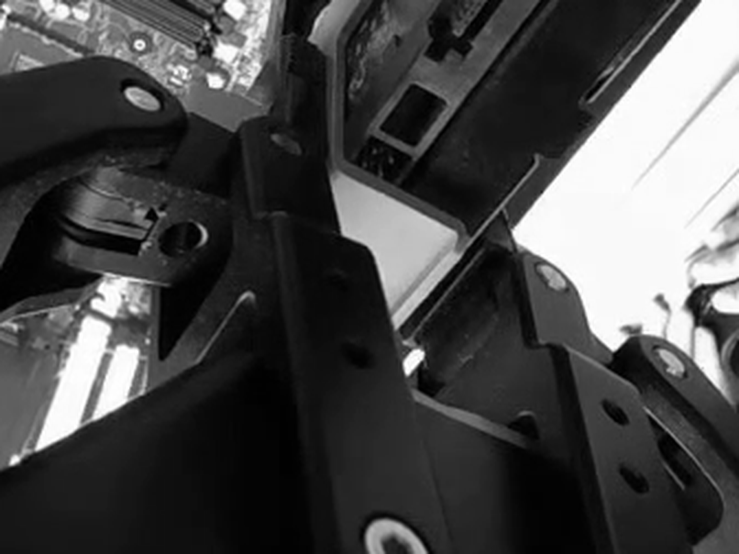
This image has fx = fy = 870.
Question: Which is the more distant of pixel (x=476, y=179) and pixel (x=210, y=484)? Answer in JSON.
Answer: {"answer": "pixel (x=476, y=179)"}

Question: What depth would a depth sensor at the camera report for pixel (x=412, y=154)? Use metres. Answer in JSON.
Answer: {"answer_m": 0.13}

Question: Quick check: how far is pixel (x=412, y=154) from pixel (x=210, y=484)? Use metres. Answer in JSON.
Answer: {"answer_m": 0.07}

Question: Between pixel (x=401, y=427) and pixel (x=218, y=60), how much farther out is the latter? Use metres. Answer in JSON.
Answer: {"answer_m": 0.32}

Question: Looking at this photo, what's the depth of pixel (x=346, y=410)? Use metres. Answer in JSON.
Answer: {"answer_m": 0.08}

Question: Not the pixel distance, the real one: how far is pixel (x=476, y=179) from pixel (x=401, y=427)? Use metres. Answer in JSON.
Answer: {"answer_m": 0.06}

